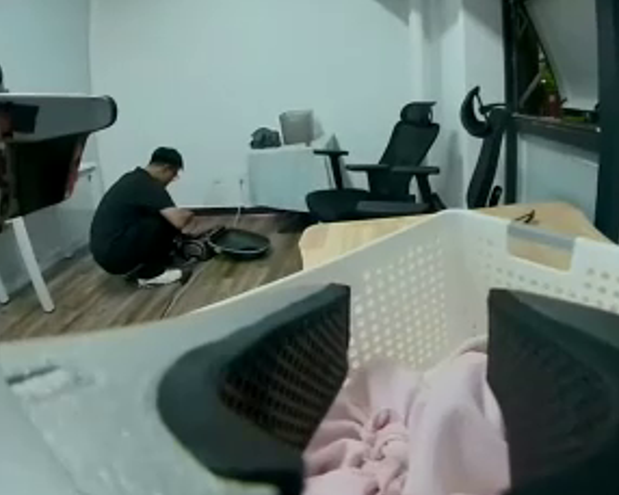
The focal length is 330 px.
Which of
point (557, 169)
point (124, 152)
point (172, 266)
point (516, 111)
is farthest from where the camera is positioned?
point (124, 152)

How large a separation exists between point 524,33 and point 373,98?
1544 mm

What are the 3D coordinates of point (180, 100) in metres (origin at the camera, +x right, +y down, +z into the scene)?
(-1.301, -1.300, 2.968)

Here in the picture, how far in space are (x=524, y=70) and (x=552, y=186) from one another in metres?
0.741

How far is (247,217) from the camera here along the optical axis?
11.121 feet

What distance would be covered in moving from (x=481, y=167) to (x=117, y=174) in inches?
140.76

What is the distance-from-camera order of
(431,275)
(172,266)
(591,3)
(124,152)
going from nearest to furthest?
(431,275), (591,3), (172,266), (124,152)

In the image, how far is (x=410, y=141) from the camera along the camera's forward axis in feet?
6.530

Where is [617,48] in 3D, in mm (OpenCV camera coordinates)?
(965, -577, 583)

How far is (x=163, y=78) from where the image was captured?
2896mm

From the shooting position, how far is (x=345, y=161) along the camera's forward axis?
2924 millimetres

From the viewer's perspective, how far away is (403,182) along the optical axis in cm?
191.7

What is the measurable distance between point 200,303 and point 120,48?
2.596 m

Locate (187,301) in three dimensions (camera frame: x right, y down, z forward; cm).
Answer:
(-75.3, 34.9, 215.9)

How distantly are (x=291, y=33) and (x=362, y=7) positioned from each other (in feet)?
2.280

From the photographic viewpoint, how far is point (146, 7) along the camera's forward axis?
8.563 ft

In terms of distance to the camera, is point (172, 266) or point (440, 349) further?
point (172, 266)

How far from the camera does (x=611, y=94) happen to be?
0.677 m

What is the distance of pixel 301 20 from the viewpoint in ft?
8.064

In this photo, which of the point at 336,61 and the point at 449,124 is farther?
the point at 336,61

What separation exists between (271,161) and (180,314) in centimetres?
123.2

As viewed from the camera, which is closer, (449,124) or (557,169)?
(557,169)

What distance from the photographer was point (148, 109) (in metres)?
3.047
